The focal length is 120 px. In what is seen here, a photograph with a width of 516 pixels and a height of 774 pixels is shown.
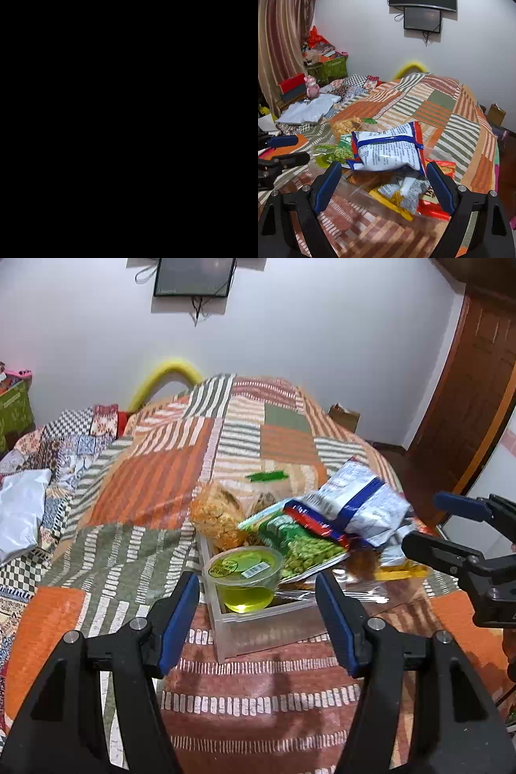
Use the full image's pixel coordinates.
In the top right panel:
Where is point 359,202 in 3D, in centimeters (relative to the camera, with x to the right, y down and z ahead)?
(-4.7, 12.6, 18.1)

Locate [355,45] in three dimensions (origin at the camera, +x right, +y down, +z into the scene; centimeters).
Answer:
(-41.8, -114.7, 136.6)

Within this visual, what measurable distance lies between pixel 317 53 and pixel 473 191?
2081 millimetres

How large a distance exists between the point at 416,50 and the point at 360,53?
75.3 centimetres

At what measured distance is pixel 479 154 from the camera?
0.978 ft

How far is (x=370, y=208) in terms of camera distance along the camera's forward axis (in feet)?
0.591

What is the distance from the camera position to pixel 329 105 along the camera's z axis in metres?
0.753

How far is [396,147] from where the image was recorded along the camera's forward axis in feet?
0.478

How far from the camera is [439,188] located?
0.258 ft

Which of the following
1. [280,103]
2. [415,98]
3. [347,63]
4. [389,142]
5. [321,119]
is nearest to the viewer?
[389,142]

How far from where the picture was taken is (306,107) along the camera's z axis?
721 millimetres

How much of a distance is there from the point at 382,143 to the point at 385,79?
1.573 metres

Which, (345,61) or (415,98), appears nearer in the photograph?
(415,98)

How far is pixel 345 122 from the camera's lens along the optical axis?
0.847 feet

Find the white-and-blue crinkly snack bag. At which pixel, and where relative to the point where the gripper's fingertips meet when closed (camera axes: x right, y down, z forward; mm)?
(389, 148), offset (5, -17, 16)

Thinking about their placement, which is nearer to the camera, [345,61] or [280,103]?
[280,103]

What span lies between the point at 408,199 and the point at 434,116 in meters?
0.327

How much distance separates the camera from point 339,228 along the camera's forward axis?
0.495ft
